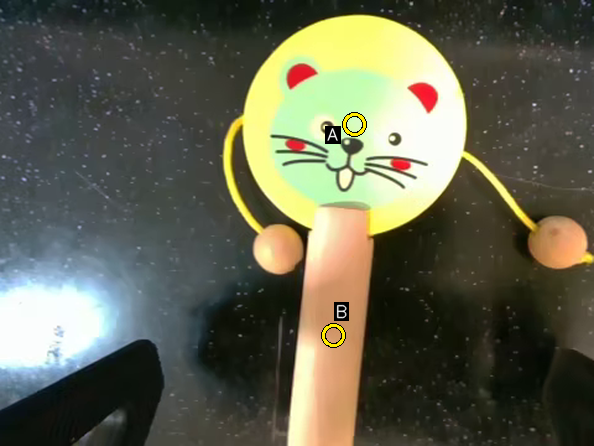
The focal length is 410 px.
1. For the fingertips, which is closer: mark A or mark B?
mark B
